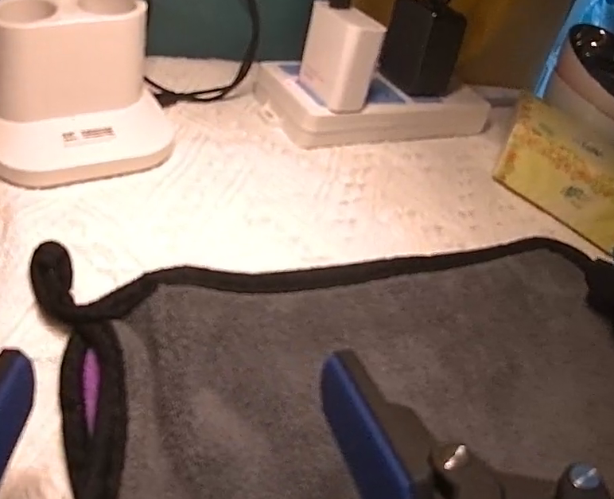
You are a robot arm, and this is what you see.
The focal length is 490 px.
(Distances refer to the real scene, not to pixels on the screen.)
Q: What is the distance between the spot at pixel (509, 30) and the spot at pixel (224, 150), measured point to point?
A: I get 0.30 metres.
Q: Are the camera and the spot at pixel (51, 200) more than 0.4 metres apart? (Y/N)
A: N
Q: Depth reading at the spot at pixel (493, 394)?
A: Close to 0.19 metres.
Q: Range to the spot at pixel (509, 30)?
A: 0.39 metres.
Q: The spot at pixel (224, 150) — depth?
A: Around 0.28 metres.
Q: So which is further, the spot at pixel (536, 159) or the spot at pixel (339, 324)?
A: The spot at pixel (536, 159), it's more distant.
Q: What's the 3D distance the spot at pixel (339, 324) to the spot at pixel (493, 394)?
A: Roughly 0.08 metres in a straight line.
